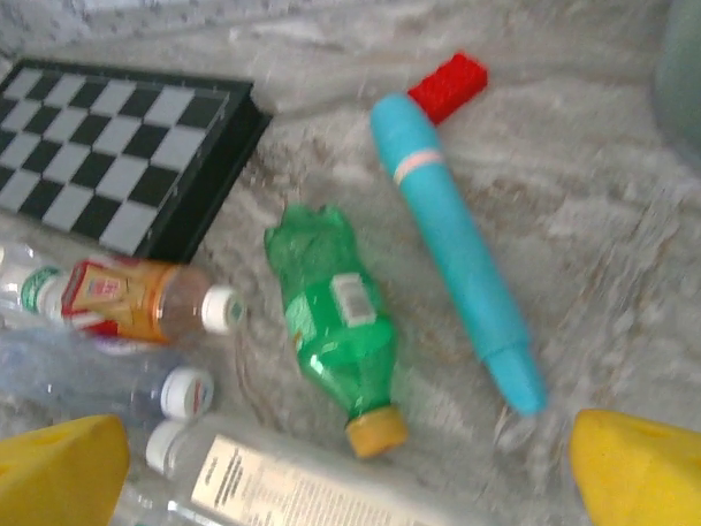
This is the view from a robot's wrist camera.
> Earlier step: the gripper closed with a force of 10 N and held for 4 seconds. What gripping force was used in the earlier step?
The gripping force was 10 N.
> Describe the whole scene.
Several plastic bottles lie on a grey, marbled surface, near a checkered board, a teal pen-like object and a small red block. Part of a grey-green object shows at the right edge. Two yellow gripper fingertips reach in from the lower corners.
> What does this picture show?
It shows a gripper's view of plastic bottles, a checkered board, a teal pen-like object and a red block on a marbled surface.
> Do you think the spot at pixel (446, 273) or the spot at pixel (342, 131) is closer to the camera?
The spot at pixel (446, 273) is closest.
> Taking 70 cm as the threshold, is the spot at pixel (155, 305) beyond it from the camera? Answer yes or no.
no
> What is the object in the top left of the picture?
A black and white checkered board
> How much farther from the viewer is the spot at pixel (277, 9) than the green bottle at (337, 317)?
Roughly 25.1 cm.
